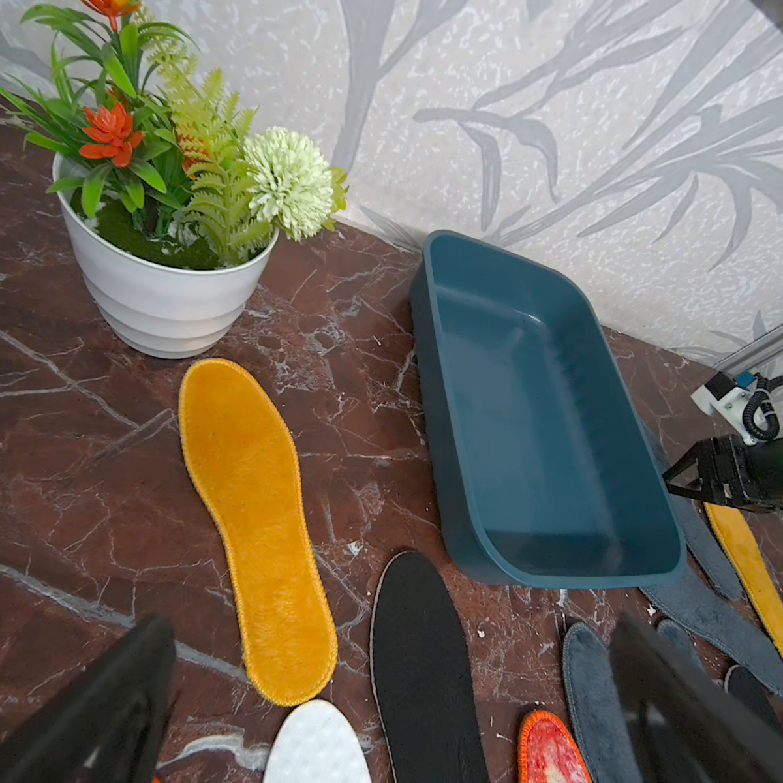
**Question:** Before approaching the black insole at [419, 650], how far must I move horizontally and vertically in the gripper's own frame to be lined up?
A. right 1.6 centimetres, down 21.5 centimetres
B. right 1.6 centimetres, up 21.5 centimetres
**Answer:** A

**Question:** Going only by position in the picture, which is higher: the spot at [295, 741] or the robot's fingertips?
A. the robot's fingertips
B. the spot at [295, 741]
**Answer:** A

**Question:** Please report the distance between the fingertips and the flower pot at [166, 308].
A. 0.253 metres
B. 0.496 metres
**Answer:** A

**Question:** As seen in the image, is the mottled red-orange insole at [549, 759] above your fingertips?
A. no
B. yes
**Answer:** A

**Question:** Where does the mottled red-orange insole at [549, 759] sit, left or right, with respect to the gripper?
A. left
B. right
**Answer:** B

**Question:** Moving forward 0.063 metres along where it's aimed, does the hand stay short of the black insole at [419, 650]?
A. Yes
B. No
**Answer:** A

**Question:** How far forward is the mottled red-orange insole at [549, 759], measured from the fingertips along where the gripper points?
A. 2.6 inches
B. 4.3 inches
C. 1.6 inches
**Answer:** B

